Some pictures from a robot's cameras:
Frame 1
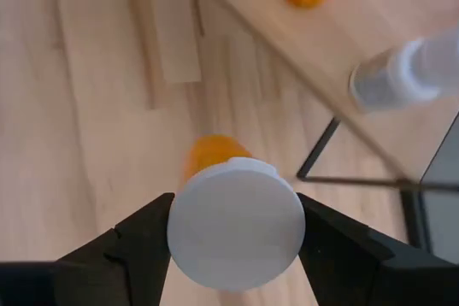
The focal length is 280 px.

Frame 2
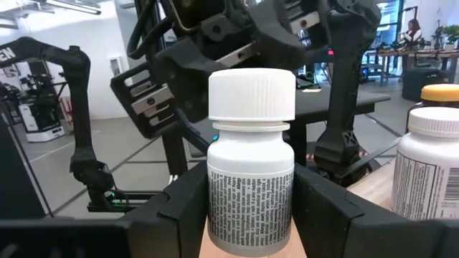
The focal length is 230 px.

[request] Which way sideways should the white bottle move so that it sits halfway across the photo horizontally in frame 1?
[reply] left
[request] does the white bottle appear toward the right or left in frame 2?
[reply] right
